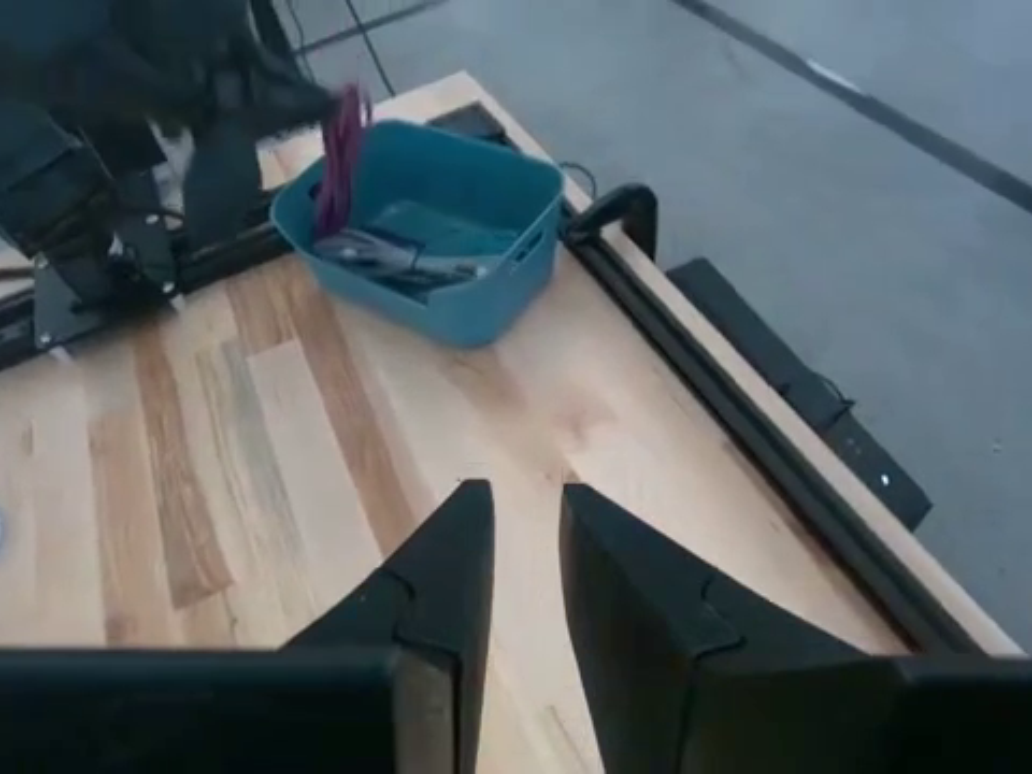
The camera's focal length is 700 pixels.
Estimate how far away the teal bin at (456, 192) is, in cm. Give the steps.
Real size ≈ 21.7 cm
Edge pixels: (298, 178), (551, 275)
Size in the image = √((551 − 298)² + (275 − 178)²) = 271 px
Depth = focal length × real size / size in the image = 700 × 21.7 / 271 = 56.1 cm
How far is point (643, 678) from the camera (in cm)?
7.1
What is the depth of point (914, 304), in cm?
156.0
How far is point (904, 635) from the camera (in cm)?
35.0
